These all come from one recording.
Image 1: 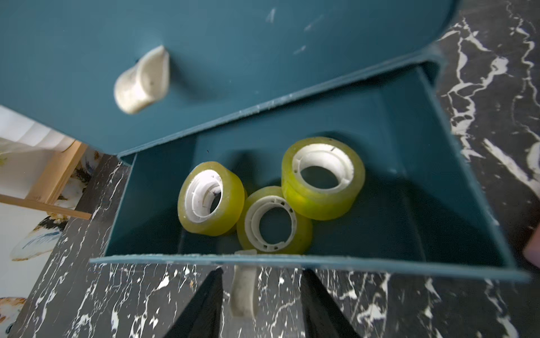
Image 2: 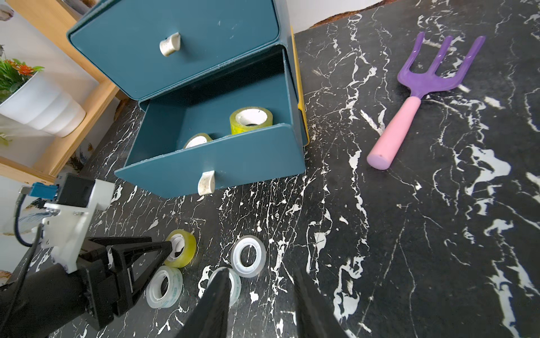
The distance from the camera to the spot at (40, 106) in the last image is 439 mm.
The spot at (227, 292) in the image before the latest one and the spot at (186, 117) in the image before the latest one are 195 mm apart.
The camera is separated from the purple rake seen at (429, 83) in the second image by 254 mm.
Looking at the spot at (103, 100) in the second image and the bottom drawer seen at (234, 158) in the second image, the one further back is the spot at (103, 100) in the second image.
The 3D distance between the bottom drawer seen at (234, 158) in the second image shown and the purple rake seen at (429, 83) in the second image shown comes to 284 mm.
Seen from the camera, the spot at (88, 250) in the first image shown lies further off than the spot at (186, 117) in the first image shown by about 273 mm.
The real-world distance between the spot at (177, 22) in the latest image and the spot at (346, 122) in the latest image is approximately 240 mm.
